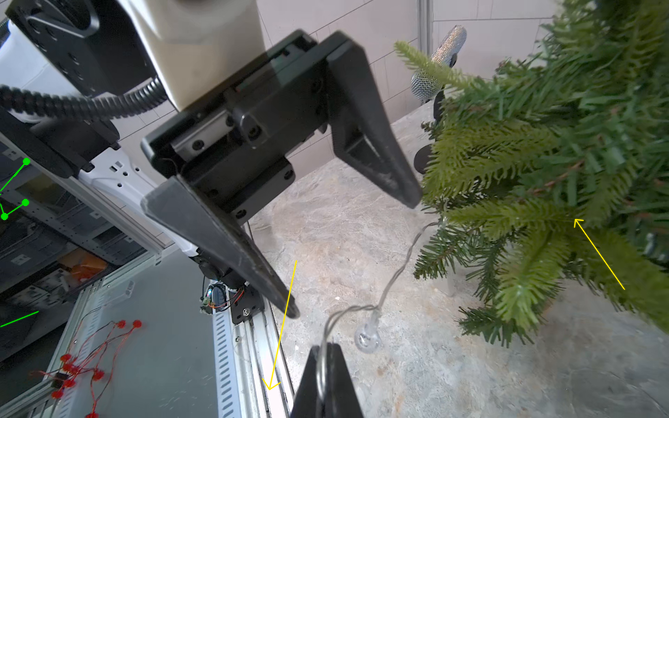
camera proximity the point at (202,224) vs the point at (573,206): the point at (202,224)
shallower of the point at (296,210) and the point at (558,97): the point at (558,97)
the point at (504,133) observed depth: 149 mm
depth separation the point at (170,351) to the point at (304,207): 163 mm
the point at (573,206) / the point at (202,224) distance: 203 mm
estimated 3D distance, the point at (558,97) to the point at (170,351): 694 mm
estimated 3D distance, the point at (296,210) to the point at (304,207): 26 mm
